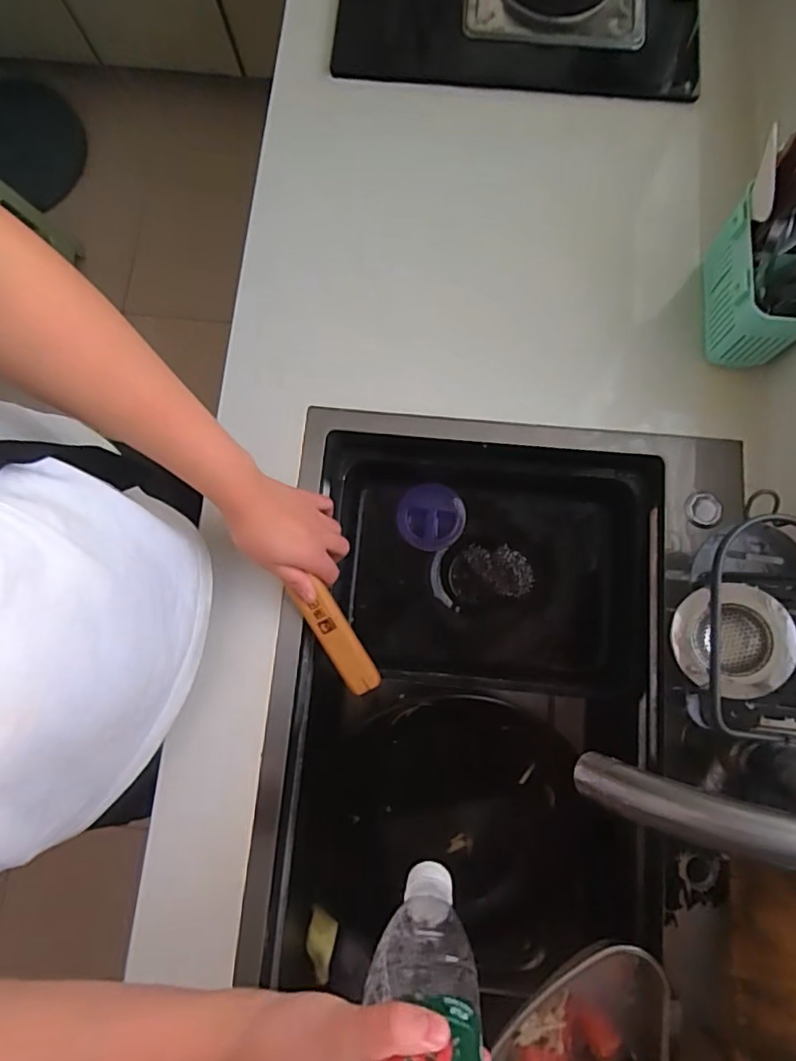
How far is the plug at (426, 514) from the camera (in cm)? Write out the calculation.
Opposite edges: (396, 518), (466, 518)
True size ≈ 8.6 cm
Size in pixels = 466 − 396 = 70 px
Focal length ≈ 560 px
Distance = focal length × true size ÷ size in pixels = 560 × 8.6 ÷ 70 = 68.8 cm
